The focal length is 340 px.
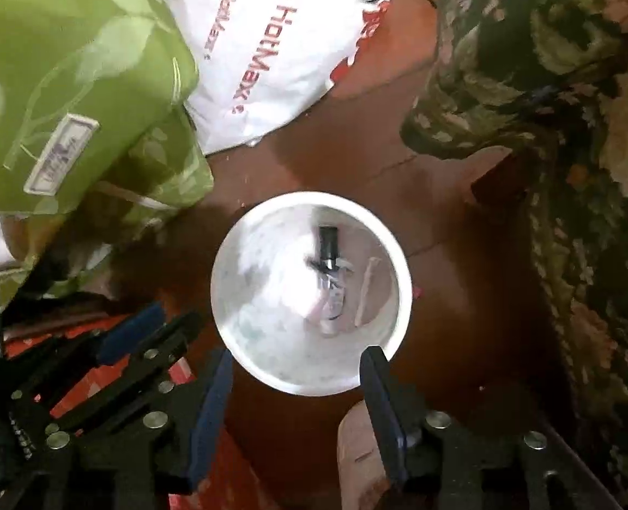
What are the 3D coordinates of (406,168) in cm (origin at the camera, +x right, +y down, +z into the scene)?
(13.3, -12.5, 46.1)

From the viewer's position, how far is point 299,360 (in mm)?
363

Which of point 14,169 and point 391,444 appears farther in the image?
point 14,169

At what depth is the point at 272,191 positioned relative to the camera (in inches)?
19.89

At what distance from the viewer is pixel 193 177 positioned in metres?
0.474

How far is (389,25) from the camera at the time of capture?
17.78 inches

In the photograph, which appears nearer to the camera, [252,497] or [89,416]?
[89,416]

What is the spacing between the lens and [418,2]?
0.436 meters

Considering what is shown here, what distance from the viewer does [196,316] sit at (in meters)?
0.182

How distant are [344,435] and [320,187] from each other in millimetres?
366

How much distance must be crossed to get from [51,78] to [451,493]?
19.3 centimetres

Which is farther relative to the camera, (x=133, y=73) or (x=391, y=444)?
(x=133, y=73)

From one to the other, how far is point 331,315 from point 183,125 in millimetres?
334

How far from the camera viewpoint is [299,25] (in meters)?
0.330

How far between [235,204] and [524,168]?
41.3 centimetres

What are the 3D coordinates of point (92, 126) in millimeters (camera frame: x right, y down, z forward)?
(-112, -68, 137)

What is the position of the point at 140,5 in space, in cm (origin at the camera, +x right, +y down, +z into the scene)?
(-8.3, -12.8, 11.8)

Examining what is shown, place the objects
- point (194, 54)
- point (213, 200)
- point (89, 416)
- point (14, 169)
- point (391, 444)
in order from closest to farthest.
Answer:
1. point (391, 444)
2. point (89, 416)
3. point (14, 169)
4. point (194, 54)
5. point (213, 200)

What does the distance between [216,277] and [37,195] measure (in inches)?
7.35

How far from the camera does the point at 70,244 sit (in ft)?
1.397

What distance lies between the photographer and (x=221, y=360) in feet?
0.334

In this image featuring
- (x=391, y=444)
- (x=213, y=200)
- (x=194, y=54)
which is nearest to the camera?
(x=391, y=444)

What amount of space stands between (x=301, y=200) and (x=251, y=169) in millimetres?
247
